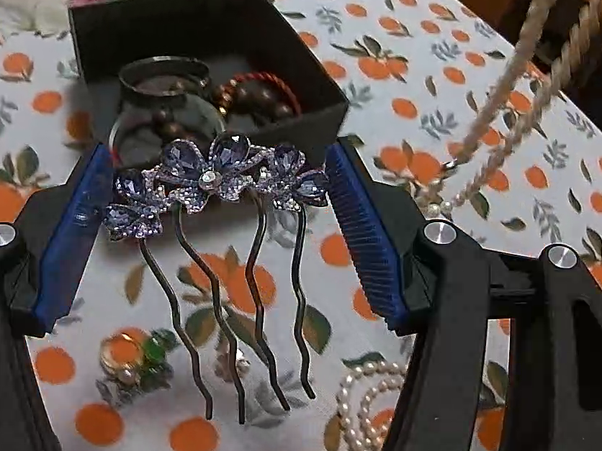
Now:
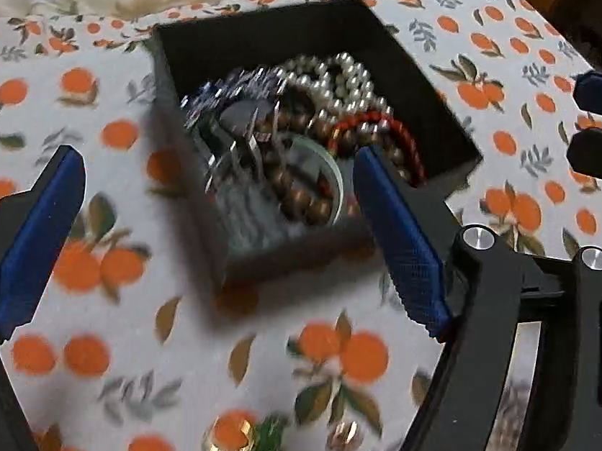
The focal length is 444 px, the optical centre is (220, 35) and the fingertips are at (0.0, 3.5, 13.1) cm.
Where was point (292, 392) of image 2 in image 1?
[182, 315]
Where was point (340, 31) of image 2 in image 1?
[237, 13]
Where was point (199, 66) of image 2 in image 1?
[117, 50]
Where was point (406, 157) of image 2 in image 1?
[293, 112]
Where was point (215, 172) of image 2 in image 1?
[118, 127]
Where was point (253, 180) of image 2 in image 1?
[157, 138]
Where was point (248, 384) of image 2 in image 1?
[140, 305]
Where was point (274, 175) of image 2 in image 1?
[168, 128]
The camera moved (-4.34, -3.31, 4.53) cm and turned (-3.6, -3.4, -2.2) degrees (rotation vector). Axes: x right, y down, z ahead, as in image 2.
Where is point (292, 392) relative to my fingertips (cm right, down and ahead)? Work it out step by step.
In image 1: (182, 315)
Lens distortion: too large to triangulate
Depth by eye: about 14.3 cm
Right of the camera: about 3.1 cm
Down from the camera: about 15.4 cm
From the fingertips = (right, down, depth) - fingertips = (3.1, 15.4, 14.3) - (0.0, 3.5, 13.1) = (3.1, 11.9, 1.2) cm
Between the fingers? no
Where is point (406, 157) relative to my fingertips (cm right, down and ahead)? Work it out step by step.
In image 1: (293, 112)
Lens distortion: too large to triangulate
Depth by eye: about 21.9 cm
Right of the camera: about 10.1 cm
Down from the camera: about 6.6 cm
From the fingertips = (right, down, depth) - fingertips = (10.1, 6.6, 21.9) - (0.0, 3.5, 13.1) = (10.1, 3.1, 8.8) cm
Between the fingers? no
